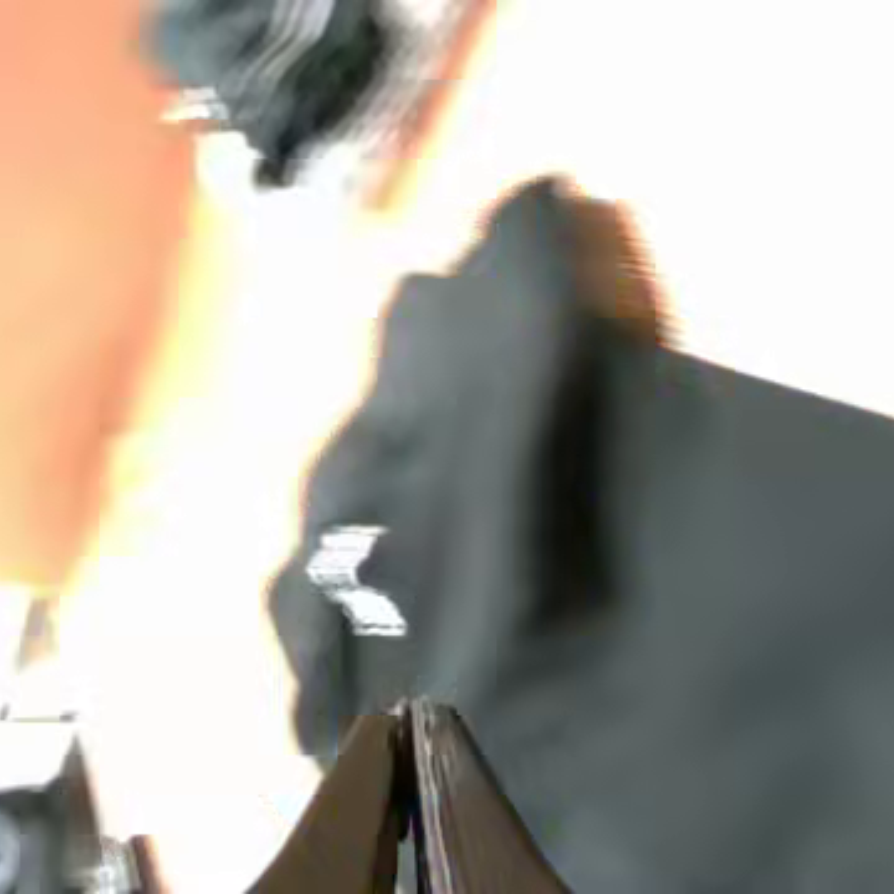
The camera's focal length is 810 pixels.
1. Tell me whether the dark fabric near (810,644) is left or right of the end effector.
Right.
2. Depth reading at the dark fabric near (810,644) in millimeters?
160 mm.
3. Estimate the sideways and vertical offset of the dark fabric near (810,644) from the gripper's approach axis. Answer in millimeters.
Right by 80 mm, then down by 32 mm.
